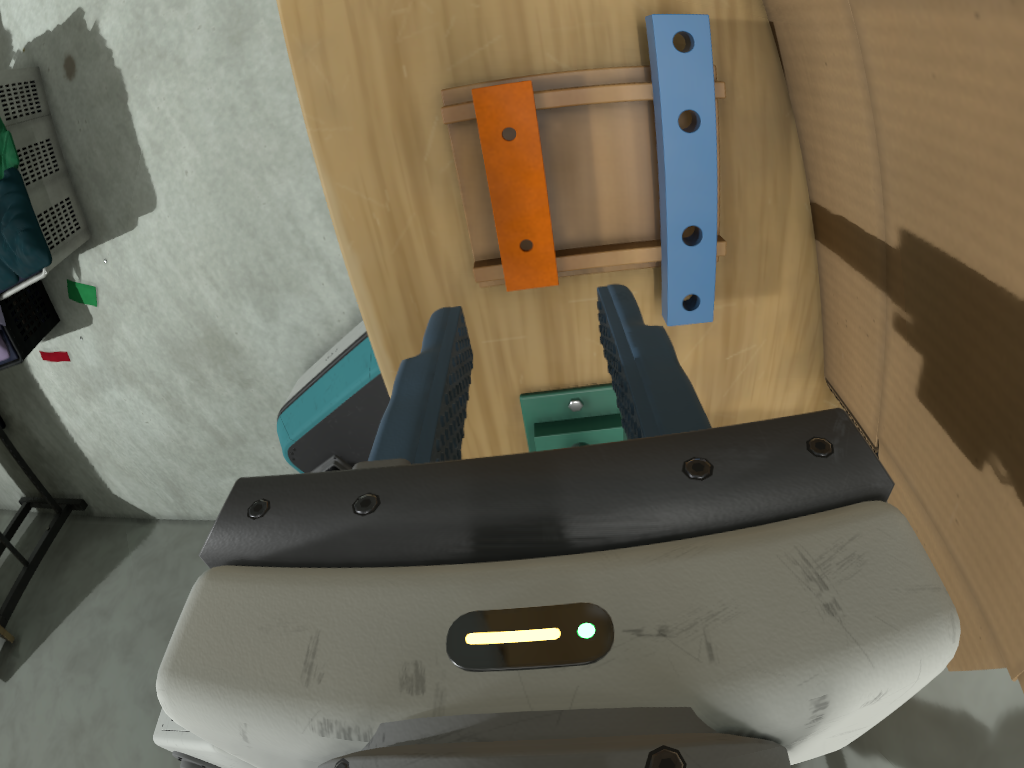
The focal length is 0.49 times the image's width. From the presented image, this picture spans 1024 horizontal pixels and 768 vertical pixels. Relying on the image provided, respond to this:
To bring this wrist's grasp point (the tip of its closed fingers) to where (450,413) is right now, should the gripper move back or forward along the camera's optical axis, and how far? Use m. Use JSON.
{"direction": "back", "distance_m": 0.039}

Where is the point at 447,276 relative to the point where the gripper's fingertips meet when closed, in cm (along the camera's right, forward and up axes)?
(-3.9, 8.8, 3.4)

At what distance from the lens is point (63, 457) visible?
4.978 feet

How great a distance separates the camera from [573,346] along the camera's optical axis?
274mm

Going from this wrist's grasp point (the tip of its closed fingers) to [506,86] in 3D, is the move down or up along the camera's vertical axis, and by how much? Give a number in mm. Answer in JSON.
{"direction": "up", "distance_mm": 101}

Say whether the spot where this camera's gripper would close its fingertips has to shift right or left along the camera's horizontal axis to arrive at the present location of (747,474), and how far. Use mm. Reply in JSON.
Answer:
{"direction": "right", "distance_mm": 27}

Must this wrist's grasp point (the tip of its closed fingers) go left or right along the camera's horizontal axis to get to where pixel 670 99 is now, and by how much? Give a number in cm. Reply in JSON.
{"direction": "right", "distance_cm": 5.7}

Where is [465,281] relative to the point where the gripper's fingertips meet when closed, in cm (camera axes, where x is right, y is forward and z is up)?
(-3.0, 8.9, 3.2)

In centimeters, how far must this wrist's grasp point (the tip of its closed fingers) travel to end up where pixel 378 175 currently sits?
11.9

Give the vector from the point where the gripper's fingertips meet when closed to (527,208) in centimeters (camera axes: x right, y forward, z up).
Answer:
(0.0, 5.1, 5.7)

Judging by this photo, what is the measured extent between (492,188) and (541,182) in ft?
0.07

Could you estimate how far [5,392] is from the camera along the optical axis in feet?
4.33

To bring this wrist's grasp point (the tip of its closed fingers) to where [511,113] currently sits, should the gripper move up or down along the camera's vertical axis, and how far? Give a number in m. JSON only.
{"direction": "up", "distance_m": 0.092}

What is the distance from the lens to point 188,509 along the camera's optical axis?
164.0cm

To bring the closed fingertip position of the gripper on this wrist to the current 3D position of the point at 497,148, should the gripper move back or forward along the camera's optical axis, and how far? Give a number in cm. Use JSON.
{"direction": "forward", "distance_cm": 3.5}

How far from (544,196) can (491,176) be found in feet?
0.08

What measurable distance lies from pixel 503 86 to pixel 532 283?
0.09 metres

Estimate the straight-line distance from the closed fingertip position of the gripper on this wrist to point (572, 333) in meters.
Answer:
0.11

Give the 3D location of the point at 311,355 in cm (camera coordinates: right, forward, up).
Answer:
(-51.6, 122.8, 7.3)

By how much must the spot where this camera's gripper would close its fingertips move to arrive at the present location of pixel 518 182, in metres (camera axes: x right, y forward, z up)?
(-0.004, 0.044, 0.067)
